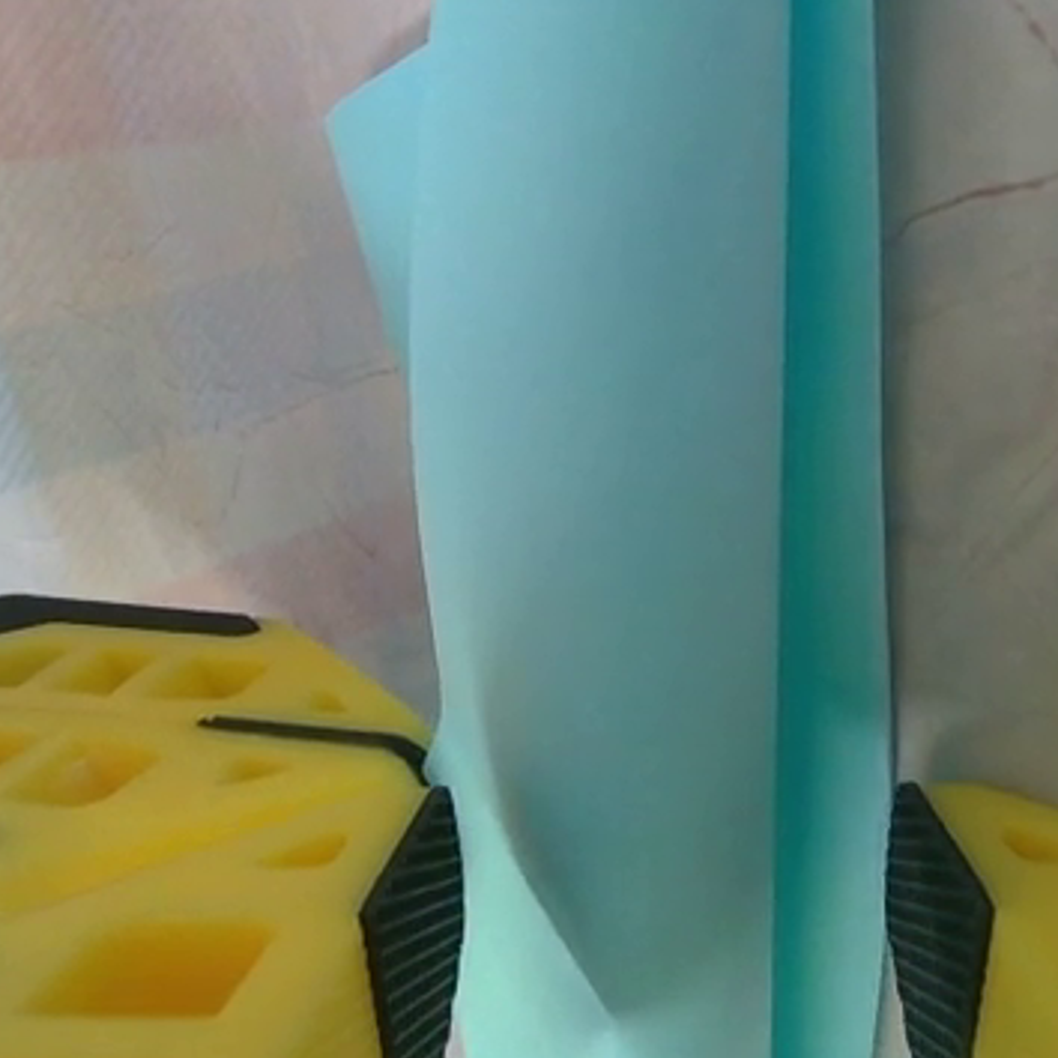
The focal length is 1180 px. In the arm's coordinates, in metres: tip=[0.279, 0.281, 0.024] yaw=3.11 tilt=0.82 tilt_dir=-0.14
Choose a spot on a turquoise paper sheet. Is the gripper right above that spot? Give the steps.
Turquoise paper sheet: at (614, 186)
Where the gripper would land: (674, 844)
Offset right in the picture ≈ -0.006 m
Offset up in the picture ≈ 0.051 m
Picture right, in the arm's axes = (cos(yaw), sin(yaw)) = (cos(3.11), sin(3.11)) = (-1.000, 0.032)
Picture up, in the arm's axes = (-sin(yaw), cos(yaw)) = (-0.032, -1.000)
Move = offset right × picture right + offset up × picture up = -0.006 × (-1.000, 0.032) + 0.051 × (-0.032, -1.000) = (0.004, -0.051) m
New position = tip + move = (0.279, 0.281) + (0.004, -0.051) = (0.283, 0.230) m
Length of the move = √(0.004² + (-0.051)²) = 0.051 m
Lined up (within 0.02 m)? 0.051 ≥ 0.02, so no
